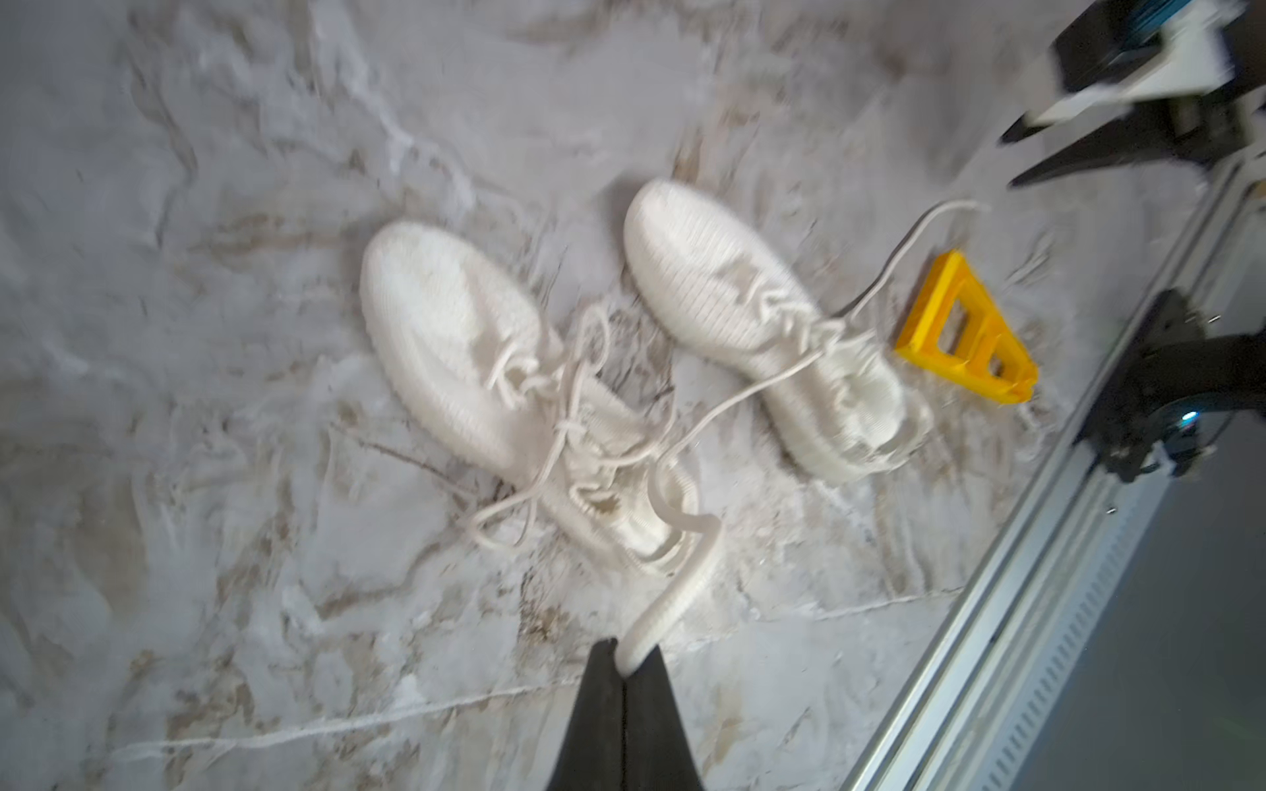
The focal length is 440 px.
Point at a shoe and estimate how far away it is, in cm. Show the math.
Pixel: (719, 287)
Endpoints: (635, 196), (900, 463)
Size in the image = √((900 − 635)² + (463 − 196)²) = 376 px
Actual size ≈ 23.6 cm
Depth = focal length × actual size / size in the image = 440 × 23.6 / 376 = 27.6 cm
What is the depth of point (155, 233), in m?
0.241
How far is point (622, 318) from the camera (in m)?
0.308
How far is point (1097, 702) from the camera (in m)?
0.396
